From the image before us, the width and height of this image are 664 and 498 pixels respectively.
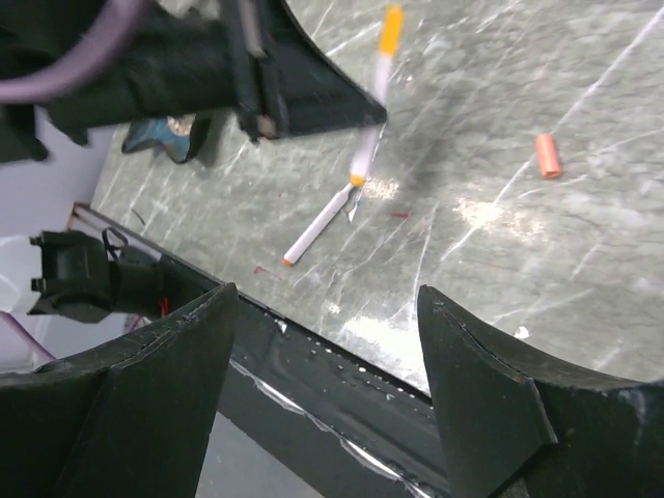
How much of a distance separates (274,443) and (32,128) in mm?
320

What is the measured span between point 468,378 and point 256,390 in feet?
1.170

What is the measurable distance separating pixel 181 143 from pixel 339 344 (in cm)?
34.3

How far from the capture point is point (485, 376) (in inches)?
3.17

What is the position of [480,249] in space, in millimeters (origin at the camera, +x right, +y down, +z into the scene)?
(110, 2, 318)

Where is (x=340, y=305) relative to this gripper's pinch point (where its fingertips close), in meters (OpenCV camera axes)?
(0.006, 0.035, 0.229)

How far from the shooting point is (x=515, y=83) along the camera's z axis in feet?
1.067

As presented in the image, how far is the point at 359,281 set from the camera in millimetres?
372

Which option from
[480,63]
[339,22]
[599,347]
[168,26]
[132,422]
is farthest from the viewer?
[339,22]

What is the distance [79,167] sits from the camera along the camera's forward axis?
2.208ft

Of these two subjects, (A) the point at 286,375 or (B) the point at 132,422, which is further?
(A) the point at 286,375

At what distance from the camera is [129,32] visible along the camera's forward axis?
201mm

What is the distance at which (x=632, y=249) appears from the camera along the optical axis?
0.265m

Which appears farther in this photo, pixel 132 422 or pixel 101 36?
pixel 101 36

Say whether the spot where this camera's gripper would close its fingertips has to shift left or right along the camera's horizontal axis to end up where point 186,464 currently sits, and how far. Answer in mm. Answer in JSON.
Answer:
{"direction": "left", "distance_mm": 33}

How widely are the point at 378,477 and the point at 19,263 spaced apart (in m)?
0.374

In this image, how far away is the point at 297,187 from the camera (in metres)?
0.432

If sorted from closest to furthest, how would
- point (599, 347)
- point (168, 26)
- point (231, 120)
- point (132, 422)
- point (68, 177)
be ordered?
point (132, 422), point (168, 26), point (599, 347), point (231, 120), point (68, 177)

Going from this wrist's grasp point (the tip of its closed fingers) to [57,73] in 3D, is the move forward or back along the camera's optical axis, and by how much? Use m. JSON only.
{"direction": "forward", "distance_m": 0.048}

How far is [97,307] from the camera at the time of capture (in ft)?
1.407

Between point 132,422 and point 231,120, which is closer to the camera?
point 132,422

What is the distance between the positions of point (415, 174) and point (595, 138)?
13.6 centimetres

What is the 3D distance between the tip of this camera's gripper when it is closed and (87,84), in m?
0.175

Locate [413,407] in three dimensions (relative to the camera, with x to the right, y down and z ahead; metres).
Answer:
(0.059, 0.127, 0.323)

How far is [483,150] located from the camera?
330 mm

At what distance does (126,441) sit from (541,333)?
0.917 ft

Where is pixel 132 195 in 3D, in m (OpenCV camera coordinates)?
(-0.311, -0.078, 0.608)
